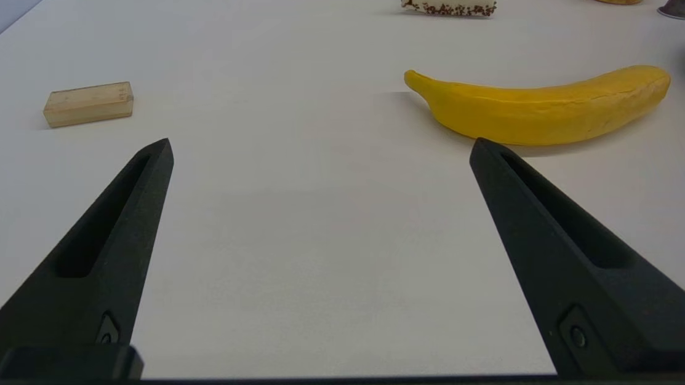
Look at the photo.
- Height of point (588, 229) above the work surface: 10.7 cm
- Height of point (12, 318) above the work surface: 11.2 cm
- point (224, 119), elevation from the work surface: 0.0 cm
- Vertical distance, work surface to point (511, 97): 2.9 cm
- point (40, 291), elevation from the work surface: 11.1 cm
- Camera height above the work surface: 17.3 cm
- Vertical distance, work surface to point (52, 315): 11.2 cm
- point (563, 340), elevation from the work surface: 9.3 cm
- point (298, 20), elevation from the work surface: 0.0 cm
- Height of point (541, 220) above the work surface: 10.5 cm
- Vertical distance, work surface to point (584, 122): 1.8 cm
